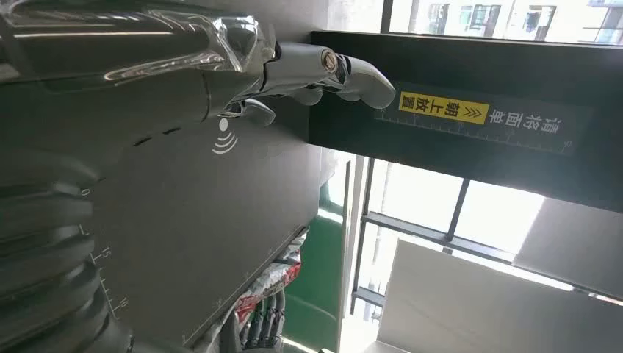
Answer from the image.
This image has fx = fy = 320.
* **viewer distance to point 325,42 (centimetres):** 36.6
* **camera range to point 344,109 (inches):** 15.2
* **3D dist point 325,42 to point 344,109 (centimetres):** 7.9
